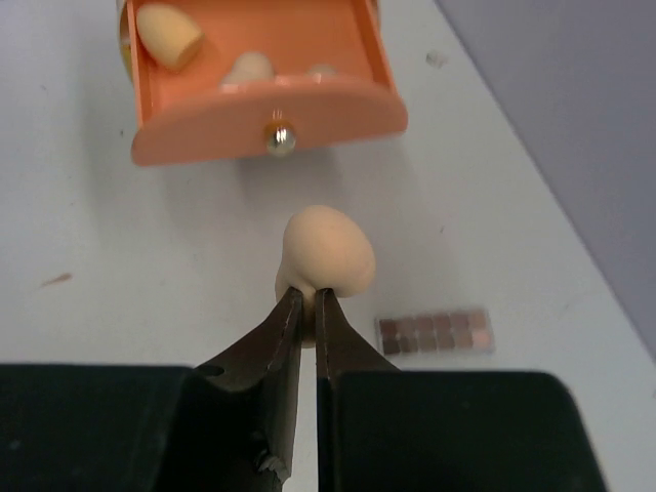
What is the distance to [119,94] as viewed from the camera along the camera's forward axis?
50.7 cm

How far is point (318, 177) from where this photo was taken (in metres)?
0.50

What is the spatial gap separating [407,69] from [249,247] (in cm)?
34.2

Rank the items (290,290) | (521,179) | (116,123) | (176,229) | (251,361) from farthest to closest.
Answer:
1. (521,179)
2. (116,123)
3. (176,229)
4. (290,290)
5. (251,361)

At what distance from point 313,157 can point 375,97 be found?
9.43 inches

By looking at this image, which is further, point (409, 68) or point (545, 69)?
point (409, 68)

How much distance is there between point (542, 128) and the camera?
50.7cm

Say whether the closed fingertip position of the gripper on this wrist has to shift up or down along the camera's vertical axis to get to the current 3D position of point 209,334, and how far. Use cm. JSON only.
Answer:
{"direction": "down", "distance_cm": 7.1}

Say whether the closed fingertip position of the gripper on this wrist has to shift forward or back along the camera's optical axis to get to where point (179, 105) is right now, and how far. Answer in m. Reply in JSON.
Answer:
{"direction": "forward", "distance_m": 0.096}

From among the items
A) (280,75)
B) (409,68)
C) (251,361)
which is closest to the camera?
(251,361)

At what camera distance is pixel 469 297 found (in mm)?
470

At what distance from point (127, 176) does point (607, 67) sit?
1.761 ft

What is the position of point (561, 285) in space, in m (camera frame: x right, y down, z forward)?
(0.285, 0.041, 0.487)

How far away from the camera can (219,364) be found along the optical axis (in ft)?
0.26

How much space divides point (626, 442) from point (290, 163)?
19.55 inches

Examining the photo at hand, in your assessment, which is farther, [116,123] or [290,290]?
[116,123]

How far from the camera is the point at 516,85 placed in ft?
1.72

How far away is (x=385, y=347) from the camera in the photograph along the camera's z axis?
43.8 centimetres

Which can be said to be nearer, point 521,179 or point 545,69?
point 545,69

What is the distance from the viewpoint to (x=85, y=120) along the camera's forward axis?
491 mm

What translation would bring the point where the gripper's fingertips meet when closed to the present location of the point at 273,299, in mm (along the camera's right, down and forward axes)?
(-55, 36, 296)

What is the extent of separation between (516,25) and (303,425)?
20.95 inches

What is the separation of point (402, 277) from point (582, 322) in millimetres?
224

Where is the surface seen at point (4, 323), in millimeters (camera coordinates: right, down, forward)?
(-334, 74, 409)

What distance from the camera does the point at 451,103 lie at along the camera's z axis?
0.56 m

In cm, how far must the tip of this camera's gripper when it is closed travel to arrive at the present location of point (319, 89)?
15.7

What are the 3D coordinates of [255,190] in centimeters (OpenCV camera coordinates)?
(-8.8, -7.5, 48.5)
